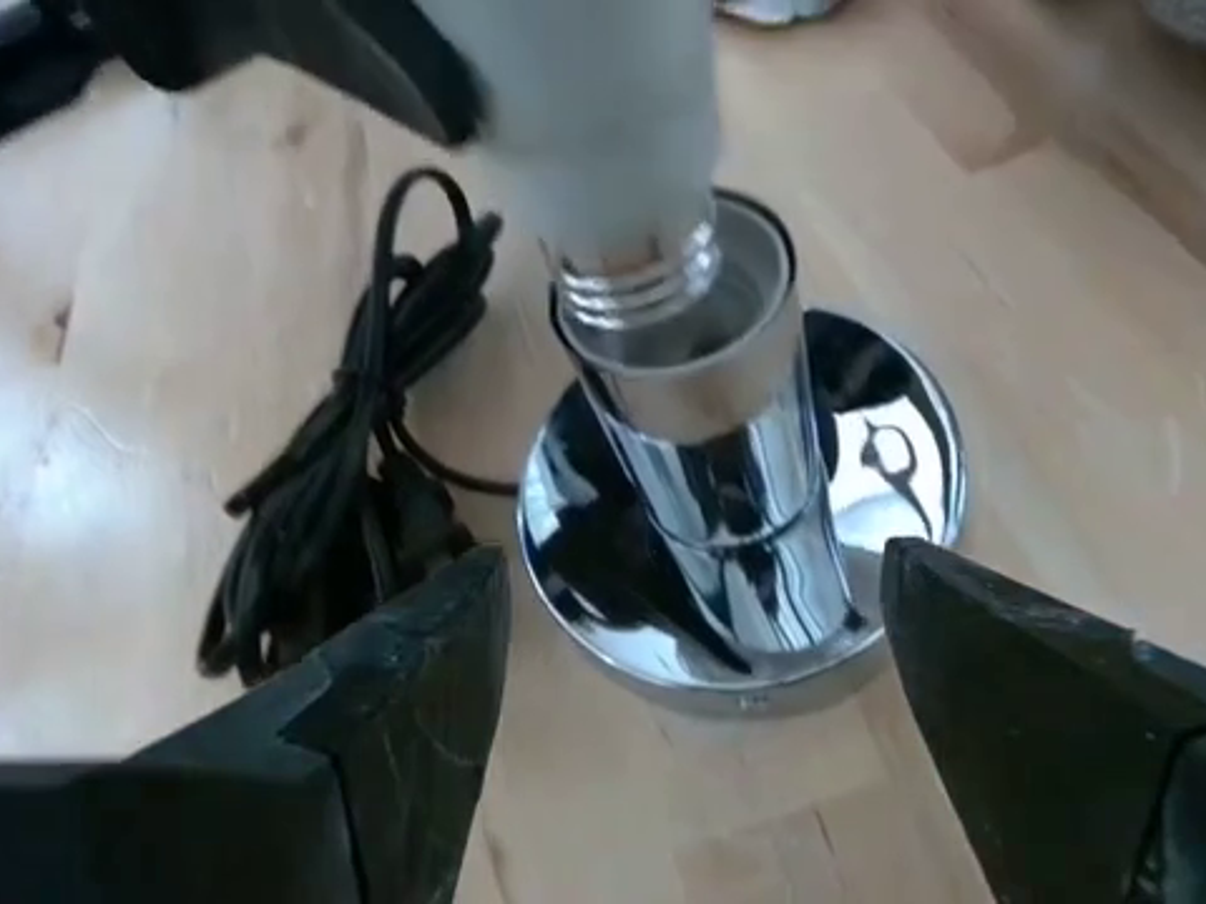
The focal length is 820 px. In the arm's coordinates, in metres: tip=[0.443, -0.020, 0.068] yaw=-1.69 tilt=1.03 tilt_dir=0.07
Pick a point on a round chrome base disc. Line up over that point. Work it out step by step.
Round chrome base disc: pixel (614, 591)
Going straight down, the gripper lands at: (771, 748)
Error right in the picture: about -0.028 m
Error up in the picture: about 0.030 m
Picture right, in the arm's axes = (cos(yaw), sin(yaw)) = (cos(-1.69), sin(-1.69)) = (-0.119, -0.993)
Picture up, in the arm's axes = (-sin(yaw), cos(yaw)) = (0.993, -0.119)
Move = error right * picture right + error up * picture up = -0.028 * (-0.119, -0.993) + 0.030 * (0.993, -0.119) = (0.033, 0.024) m
New position = tip + move = (0.443, -0.020) + (0.033, 0.024) = (0.476, 0.004) m
Length of the move = sqrt(0.033^2 + 0.024^2) = 0.041 m
Lined up before moving (within 0.02 m)? 0.041 >= 0.02, so no
